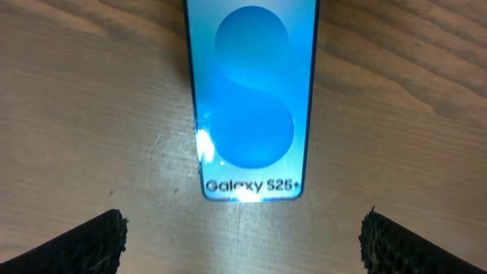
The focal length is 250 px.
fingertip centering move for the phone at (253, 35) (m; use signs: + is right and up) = (+0.005, +0.062)
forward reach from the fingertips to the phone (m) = 0.084
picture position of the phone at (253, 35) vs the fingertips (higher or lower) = higher
